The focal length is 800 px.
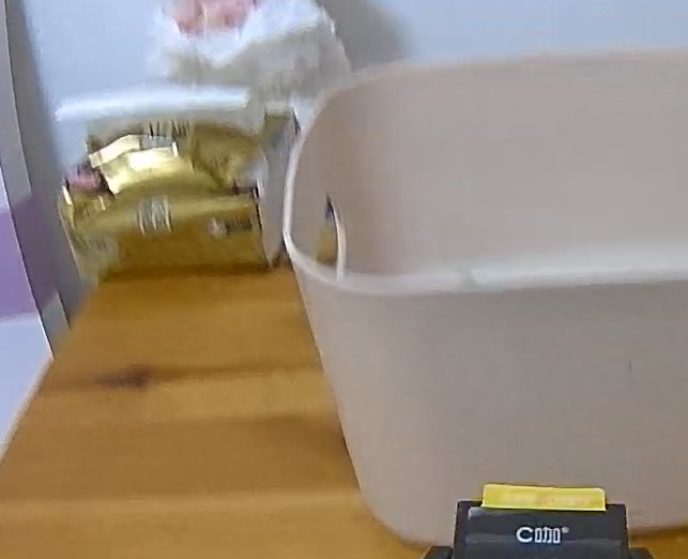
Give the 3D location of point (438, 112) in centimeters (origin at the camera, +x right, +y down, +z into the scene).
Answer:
(4.1, -7.7, 36.5)

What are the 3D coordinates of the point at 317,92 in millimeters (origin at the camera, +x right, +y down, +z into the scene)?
(-22, -127, 538)

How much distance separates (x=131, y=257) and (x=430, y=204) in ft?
0.636

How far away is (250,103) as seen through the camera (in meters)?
0.441

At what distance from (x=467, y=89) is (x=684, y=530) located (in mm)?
216

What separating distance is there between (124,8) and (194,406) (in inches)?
15.73

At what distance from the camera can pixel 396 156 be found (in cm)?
37.2

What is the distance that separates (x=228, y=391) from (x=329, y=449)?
2.72 inches

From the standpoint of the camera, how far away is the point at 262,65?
0.506 meters

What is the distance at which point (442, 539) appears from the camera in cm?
24.9

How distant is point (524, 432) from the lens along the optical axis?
0.215 m

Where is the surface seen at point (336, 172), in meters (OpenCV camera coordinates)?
(-0.004, -0.045, 0.335)

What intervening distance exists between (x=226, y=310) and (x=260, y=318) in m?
0.025

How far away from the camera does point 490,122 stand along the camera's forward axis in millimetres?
366

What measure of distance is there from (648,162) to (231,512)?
0.252 m

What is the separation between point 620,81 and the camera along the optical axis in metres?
0.353

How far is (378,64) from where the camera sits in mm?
637

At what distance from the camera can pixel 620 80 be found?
35.3 centimetres
